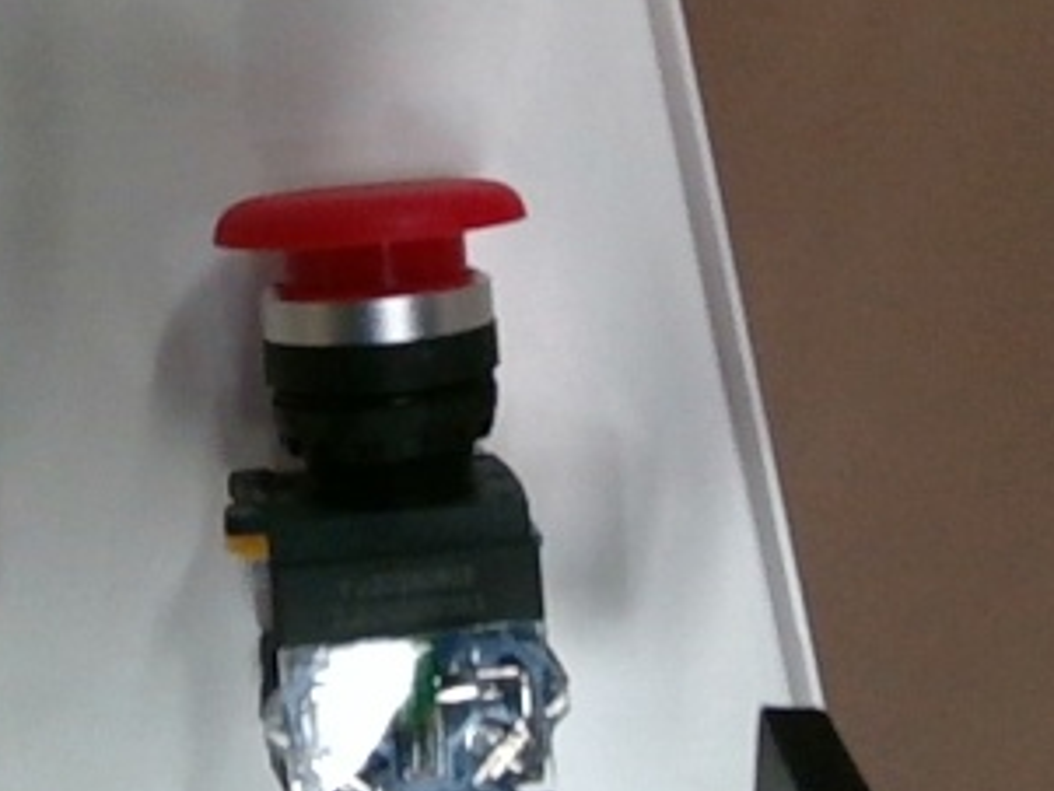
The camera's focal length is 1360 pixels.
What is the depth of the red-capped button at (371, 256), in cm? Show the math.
Actual size ≈ 1.3 cm
Edge pixels: (366, 187), (375, 295)
Size in pixels = sqrt((375 - 366)^2 + (295 - 187)^2) = 108 px
Distance = focal length * actual size / size in pixels = 1360 * 1.3 / 108 = 16.4 cm
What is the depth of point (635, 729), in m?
0.191
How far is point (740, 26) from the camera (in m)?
0.341
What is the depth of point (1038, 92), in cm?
34.9
